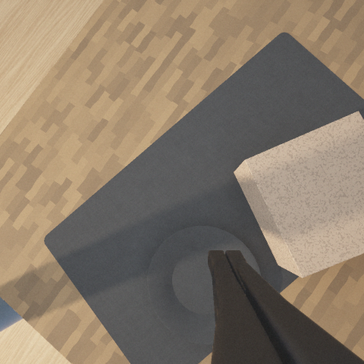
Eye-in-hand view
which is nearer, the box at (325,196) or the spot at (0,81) The box at (325,196).
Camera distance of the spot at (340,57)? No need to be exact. About 419 mm.
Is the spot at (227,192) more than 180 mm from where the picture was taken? Yes.
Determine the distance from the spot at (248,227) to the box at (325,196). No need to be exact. About 113 mm.
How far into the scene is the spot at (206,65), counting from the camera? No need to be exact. About 426 mm.
